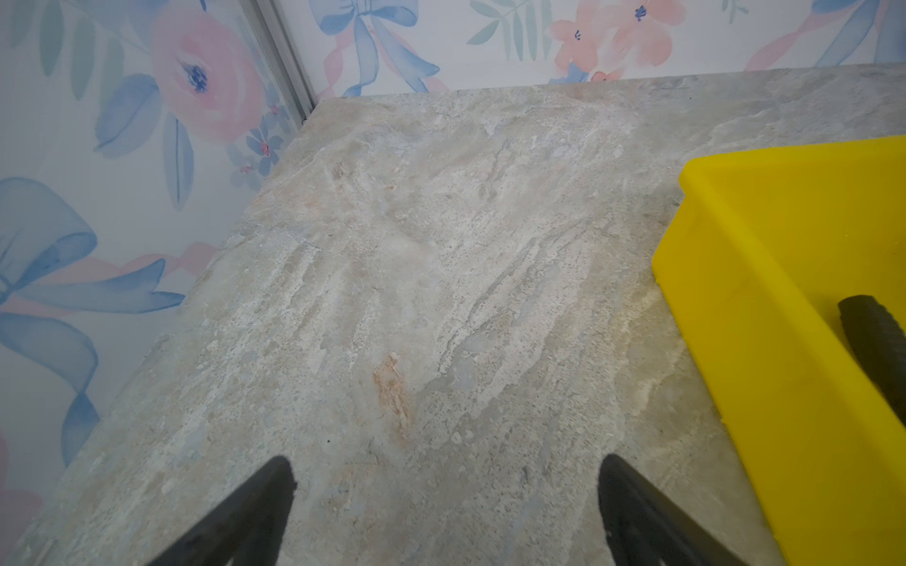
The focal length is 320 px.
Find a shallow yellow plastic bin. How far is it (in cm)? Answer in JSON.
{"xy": [784, 237], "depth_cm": 21.1}
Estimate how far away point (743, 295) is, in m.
0.145
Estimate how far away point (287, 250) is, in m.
0.302
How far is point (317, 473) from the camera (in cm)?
18.5
